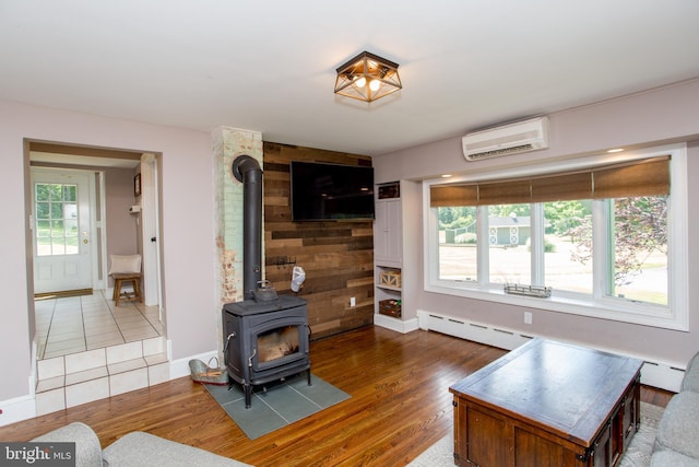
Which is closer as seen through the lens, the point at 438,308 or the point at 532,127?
the point at 532,127

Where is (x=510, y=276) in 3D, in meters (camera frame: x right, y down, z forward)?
(1.86, 0.49, 3.98)

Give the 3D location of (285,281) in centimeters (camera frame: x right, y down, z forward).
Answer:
(-74, 56, 401)

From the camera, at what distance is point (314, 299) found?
427 cm

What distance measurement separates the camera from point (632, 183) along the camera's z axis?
116 inches

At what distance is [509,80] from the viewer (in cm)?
238

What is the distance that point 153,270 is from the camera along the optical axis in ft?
16.3

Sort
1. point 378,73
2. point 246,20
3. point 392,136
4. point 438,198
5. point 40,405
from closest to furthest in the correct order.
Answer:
1. point 246,20
2. point 378,73
3. point 40,405
4. point 392,136
5. point 438,198

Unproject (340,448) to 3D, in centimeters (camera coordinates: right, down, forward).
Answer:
(-6, 138, 221)

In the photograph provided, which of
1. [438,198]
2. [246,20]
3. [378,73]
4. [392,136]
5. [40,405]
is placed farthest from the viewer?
[438,198]

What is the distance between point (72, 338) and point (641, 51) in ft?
16.8

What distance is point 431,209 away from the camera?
15.2ft

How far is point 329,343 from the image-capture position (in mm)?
4176

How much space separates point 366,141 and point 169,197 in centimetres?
216

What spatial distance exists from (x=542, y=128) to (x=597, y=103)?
0.42 metres

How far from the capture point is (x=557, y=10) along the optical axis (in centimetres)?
161

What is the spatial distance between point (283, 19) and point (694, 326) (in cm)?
357

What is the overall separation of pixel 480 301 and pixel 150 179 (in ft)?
15.6

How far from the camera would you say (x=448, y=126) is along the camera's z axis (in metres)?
3.43

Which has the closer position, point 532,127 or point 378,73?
point 378,73

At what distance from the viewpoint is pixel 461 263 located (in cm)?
442

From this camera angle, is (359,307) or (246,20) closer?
(246,20)

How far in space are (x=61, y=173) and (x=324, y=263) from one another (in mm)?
4632
